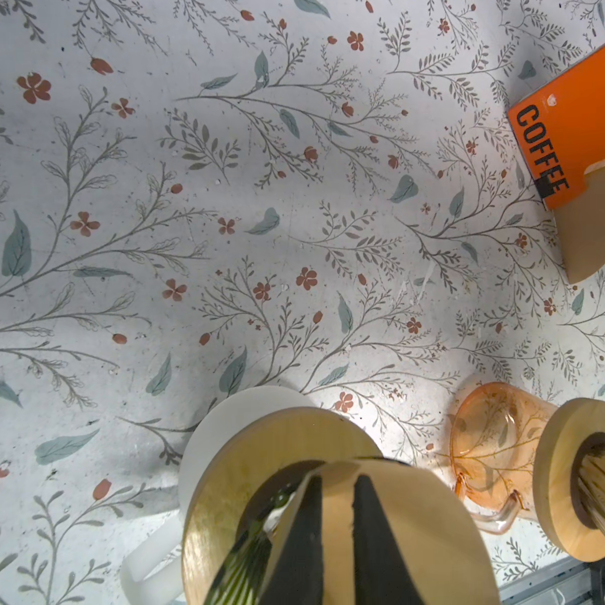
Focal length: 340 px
Robot, is the white mug under 180 mm from your finger tips? Return JSON. -> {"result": true}
Could you work out the full three-part move from my fingertips to the orange filter holder marked COFFEE in mm? Roughly is fine. Return JSON. Positive means right and up and forward. -> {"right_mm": 228, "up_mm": 86, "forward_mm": 293}
